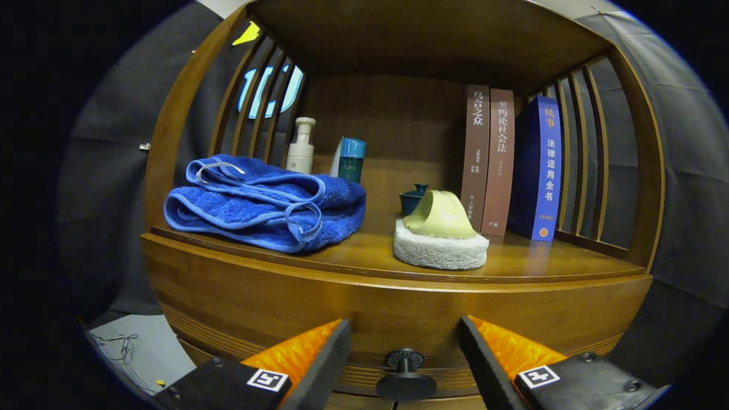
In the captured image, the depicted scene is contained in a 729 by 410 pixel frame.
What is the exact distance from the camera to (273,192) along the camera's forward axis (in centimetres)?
18.9

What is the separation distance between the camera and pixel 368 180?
19.08 inches

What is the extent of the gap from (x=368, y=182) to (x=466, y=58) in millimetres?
353

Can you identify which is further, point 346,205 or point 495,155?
point 495,155

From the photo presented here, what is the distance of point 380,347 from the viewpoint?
0.416ft

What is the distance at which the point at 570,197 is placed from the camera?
0.292 m

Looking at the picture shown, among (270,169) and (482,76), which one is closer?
(270,169)

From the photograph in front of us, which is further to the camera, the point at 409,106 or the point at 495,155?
the point at 409,106

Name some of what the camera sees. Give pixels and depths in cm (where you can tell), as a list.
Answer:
- wooden countertop (515,263): 16.1 cm
- small teal cup (413,198)
- folded blue towel (266,205): 17.4 cm

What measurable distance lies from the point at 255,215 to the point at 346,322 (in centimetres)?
10.8

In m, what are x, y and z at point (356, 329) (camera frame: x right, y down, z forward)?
(-0.008, 0.087, 0.129)

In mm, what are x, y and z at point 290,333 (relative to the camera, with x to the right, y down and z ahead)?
(-55, 97, 136)

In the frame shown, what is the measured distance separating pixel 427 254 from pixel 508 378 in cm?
11.1

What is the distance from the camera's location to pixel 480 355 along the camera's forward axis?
0.082 m

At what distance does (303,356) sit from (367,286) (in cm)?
5.8

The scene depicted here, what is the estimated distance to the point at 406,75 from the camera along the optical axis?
464 millimetres

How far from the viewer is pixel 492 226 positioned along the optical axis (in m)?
0.308

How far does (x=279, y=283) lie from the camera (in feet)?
0.445
